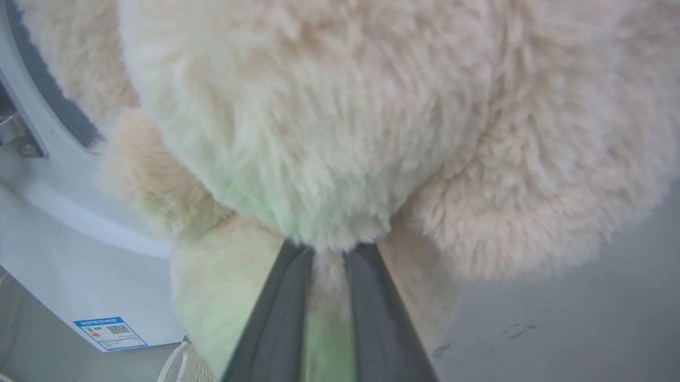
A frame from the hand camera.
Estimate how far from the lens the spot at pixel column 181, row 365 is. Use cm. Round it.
34

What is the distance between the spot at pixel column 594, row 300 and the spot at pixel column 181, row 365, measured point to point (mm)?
855

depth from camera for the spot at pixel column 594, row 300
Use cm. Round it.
58

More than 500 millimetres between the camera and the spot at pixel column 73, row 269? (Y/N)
N

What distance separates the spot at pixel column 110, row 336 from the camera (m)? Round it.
0.40

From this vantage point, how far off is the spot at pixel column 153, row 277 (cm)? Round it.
34

